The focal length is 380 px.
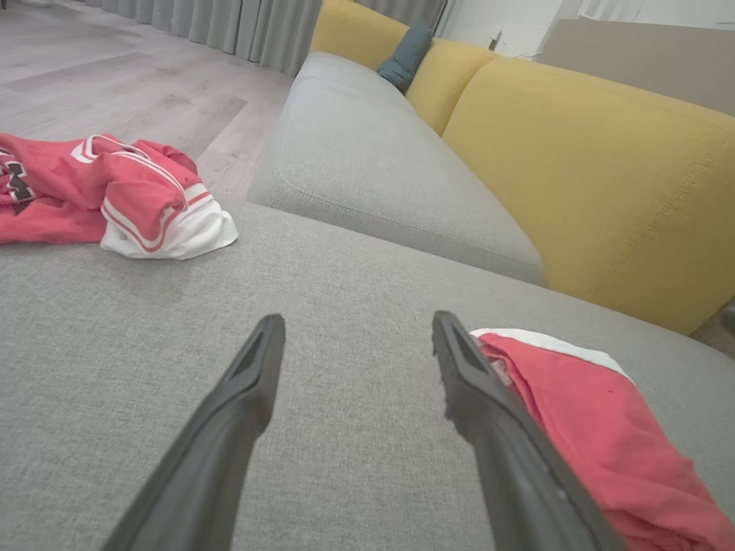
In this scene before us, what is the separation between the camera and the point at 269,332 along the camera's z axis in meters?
0.095

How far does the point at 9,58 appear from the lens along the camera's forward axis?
1478mm

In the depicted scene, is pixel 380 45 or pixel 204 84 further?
pixel 380 45

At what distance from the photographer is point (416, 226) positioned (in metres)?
0.637

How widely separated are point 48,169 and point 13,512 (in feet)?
0.766

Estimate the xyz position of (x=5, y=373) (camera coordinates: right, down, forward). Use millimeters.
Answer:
(-180, 49, 172)

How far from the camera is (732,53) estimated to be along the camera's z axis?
86.9 centimetres

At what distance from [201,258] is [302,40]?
3.680 metres

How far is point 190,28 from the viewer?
124.15 inches

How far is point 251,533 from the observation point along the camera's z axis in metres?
0.157

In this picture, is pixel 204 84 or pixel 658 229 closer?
pixel 658 229

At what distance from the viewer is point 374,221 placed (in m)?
0.615

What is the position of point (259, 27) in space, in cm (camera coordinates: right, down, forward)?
(-93.0, -213.7, 322.3)

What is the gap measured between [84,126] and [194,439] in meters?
1.573

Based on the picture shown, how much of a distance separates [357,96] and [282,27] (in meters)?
2.539

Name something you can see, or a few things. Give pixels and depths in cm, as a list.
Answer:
- garment [578,414]: 23.3 cm
- yellow backrest [601,161]: 74.3 cm

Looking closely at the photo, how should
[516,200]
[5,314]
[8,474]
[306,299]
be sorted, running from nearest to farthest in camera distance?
[8,474]
[5,314]
[306,299]
[516,200]

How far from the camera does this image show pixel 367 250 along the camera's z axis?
1.372 ft
